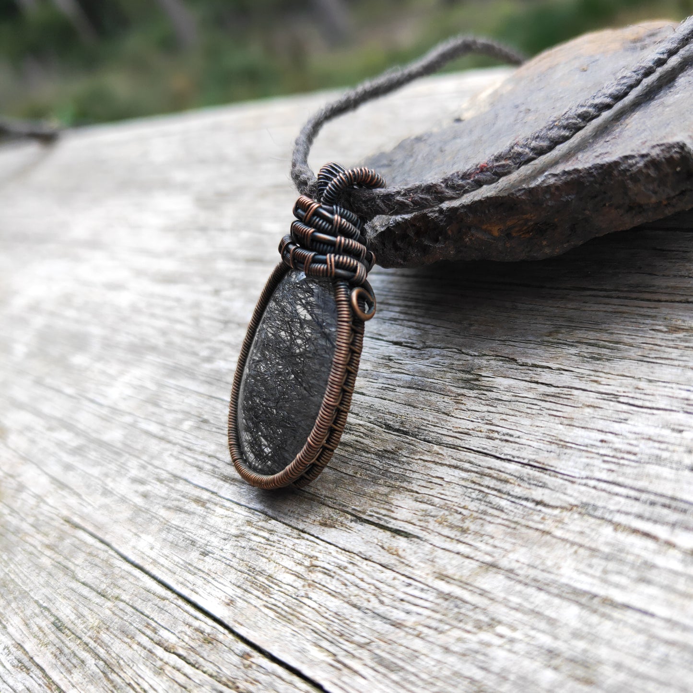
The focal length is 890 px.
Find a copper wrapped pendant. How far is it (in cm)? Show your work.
Pixel: (303, 341)
Edge pixels: (267, 488), (345, 172)
Apparent size = √((345 − 267)² + (488 − 172)²) = 325 px
True size ≈ 4.8 cm
Depth = focal length × true size / apparent size = 890 × 4.8 / 325 = 13.1 cm
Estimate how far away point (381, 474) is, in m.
0.133
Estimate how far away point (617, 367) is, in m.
0.129
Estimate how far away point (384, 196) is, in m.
0.134
